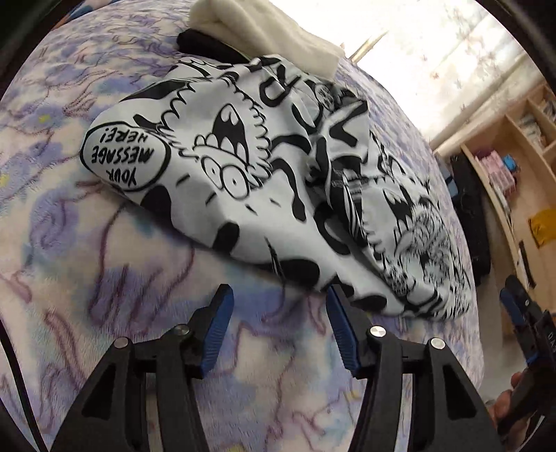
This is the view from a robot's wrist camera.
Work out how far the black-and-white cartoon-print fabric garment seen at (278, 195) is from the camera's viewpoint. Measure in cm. Approximately 14.7cm.
